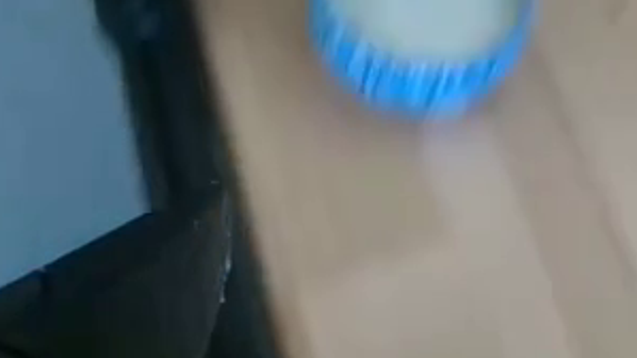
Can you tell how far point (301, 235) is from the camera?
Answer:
19.6 centimeters
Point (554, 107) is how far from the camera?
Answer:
20.2 centimeters
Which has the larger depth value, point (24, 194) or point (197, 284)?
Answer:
point (24, 194)
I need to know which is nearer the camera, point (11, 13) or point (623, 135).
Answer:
point (623, 135)
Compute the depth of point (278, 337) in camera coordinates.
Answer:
19.0 centimeters
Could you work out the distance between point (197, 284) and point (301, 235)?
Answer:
9.9 centimeters
